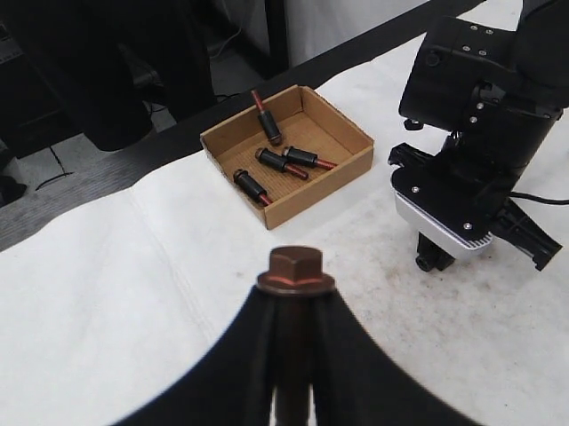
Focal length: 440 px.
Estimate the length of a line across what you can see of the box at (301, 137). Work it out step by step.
True size ≈ 16.0 cm
Endpoints: (237, 189), (337, 109)
Apparent size = √((337 - 237)² + (189 - 109)²) = 128 px
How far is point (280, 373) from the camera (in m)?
0.109
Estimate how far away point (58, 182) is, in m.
0.578
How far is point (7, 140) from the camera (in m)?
1.568
